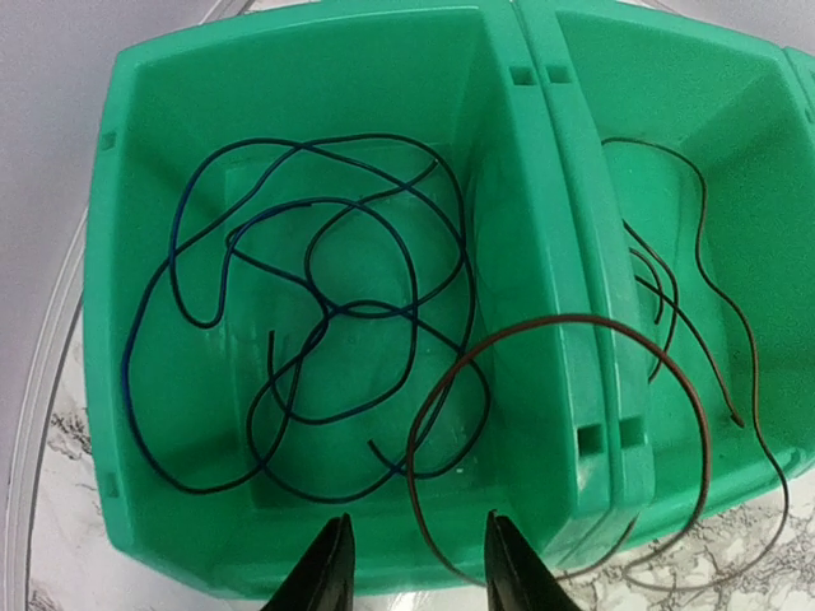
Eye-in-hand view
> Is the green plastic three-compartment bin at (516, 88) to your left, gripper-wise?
no
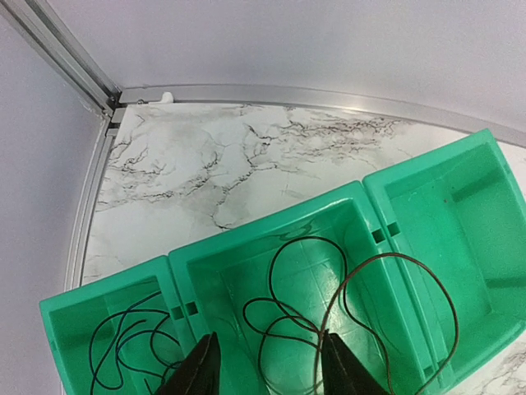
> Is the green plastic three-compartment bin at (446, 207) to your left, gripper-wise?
no
